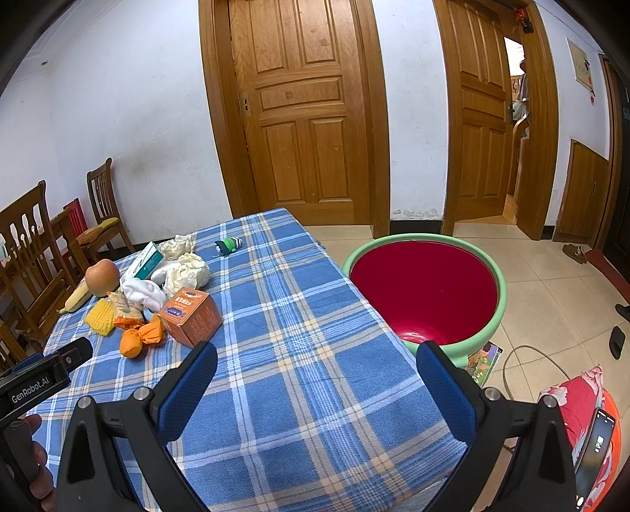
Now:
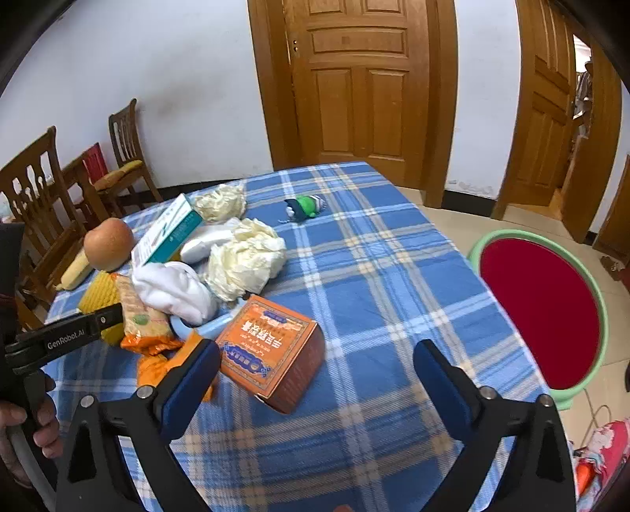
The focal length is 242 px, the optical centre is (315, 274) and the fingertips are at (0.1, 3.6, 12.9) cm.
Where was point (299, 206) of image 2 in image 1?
[224, 245]
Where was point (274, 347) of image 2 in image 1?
[188, 305]
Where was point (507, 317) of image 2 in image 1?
[357, 292]
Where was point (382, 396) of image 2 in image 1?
[251, 339]
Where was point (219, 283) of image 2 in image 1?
[169, 287]
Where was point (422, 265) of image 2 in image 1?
[295, 269]
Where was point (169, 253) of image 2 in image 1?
[143, 276]
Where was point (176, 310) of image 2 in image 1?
[146, 302]
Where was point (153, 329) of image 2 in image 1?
[133, 315]
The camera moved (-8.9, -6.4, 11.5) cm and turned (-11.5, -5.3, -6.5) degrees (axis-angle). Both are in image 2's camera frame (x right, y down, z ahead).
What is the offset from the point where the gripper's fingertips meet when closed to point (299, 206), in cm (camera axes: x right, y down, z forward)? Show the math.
In image 1: (224, 245)
Lens distortion: too large to triangulate
Estimated depth ≈ 25.6 cm
Right of the camera ≈ -1.8 cm
Down from the camera ≈ -7.3 cm
Offset = (right, down, depth) − fingertips = (-1.8, -7.3, 25.6) − (0.1, 3.6, 12.9) = (-1.9, -10.9, 12.7) cm
Between the fingers? no
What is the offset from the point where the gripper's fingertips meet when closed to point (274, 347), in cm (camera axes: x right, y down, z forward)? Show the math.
In image 1: (188, 305)
Lens distortion: noticeable, but triangulation still works here
With the camera's turn undone = (188, 305) rotated by (11.5, 5.3, 6.5) degrees = (215, 243)
Shift in y = 243 − 347 = -104 px
Pixels from centre = 243 − 274 = -31 px
Depth = (focal length × move down − pixels from centre × move ahead) ÷ shift = (242 × (-6.4) − (-31) × 11.5) ÷ (-104) = (-1548.8 − (-356.5)) ÷ (-104) = -1192.3 ÷ (-104) = 11.5 cm
Right of the camera ≈ -2.0 cm
Down from the camera ≈ 3.6 cm
Offset = (right, down, depth) − fingertips = (-2.0, 3.6, 11.5) − (0.1, 3.6, 12.9) = (-2.1, 0.0, -1.4) cm
Between the fingers? maybe
